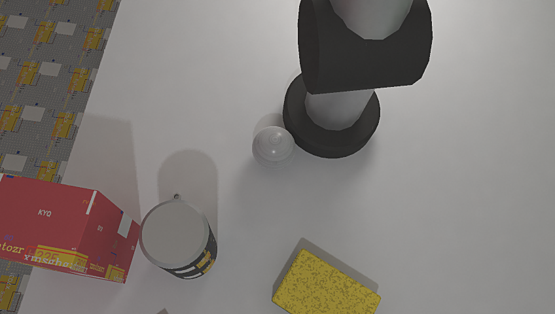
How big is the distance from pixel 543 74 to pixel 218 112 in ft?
1.656

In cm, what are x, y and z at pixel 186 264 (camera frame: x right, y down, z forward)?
(-8.4, 10.0, 37.5)

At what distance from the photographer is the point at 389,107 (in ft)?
1.932

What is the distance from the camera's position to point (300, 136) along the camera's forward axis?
20.74 inches

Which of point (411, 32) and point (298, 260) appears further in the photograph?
point (298, 260)

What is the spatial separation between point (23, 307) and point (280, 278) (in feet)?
0.969

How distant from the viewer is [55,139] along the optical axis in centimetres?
146.1

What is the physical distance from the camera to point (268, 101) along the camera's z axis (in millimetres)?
579

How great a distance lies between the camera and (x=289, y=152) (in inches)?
19.79

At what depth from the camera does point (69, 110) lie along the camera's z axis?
1506mm

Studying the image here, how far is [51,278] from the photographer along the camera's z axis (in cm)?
47.3

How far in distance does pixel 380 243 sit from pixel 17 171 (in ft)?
4.489

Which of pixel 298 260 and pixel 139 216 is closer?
pixel 298 260

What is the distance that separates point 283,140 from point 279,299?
0.185 metres

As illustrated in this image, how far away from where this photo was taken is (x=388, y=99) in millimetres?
594

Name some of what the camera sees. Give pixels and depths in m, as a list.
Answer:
- ball [273, 148]: 0.494 m
- box [65, 229]: 0.341 m
- sponge [322, 289]: 0.464 m
- can [178, 239]: 0.380 m

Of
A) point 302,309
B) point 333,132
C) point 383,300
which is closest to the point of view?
point 302,309

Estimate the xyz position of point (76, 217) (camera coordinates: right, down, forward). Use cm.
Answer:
(-17.1, 5.2, 34.5)
